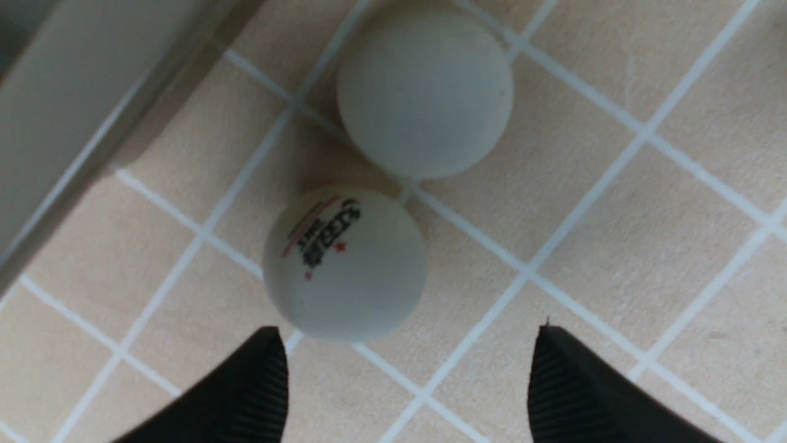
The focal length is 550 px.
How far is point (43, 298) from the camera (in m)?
0.168
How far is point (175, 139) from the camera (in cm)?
15.7
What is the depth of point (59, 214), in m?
0.069
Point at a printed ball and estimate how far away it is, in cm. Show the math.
Location: (344, 265)
Edges: (263, 251), (427, 277)
Size in pixels = √((427 − 263)² + (277 − 251)²) = 166 px
Physical size ≈ 4.0 cm
Depth = focal length × physical size ÷ size in pixels = 550 × 4.0 ÷ 166 = 13.3 cm
